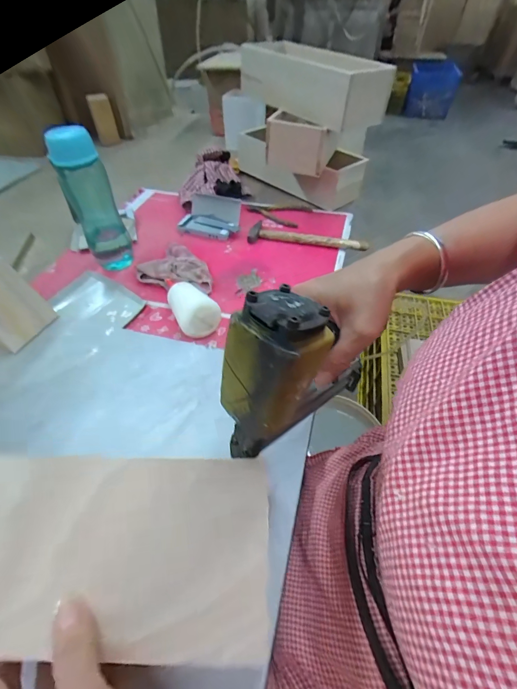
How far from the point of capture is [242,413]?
0.804 ft

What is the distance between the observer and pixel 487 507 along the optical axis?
0.139m

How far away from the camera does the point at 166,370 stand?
459 millimetres

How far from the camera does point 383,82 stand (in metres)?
0.622

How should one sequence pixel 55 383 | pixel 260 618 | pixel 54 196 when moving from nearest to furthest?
pixel 260 618 → pixel 55 383 → pixel 54 196

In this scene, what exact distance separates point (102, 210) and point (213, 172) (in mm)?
352

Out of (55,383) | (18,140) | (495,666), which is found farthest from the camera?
(18,140)

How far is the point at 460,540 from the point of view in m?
0.140

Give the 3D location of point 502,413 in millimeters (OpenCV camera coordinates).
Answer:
(119, 34, 160)

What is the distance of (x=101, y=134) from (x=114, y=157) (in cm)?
19.5

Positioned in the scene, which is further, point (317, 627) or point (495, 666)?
point (317, 627)

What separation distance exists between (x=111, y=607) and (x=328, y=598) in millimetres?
182

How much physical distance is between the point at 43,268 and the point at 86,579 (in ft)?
2.234

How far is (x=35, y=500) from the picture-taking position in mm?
254

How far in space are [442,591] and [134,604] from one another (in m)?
0.191

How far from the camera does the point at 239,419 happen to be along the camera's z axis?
0.252m

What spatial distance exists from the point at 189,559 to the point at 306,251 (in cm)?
58.2

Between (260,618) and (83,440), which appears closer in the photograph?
(260,618)

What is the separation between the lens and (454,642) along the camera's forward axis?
128 mm

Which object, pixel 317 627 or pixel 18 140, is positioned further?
pixel 18 140

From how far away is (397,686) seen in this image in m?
0.232

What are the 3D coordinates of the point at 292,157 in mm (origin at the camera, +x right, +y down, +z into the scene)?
(71, -392, 692)

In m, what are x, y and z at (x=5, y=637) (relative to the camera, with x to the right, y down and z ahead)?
(-0.157, 0.182, 0.205)
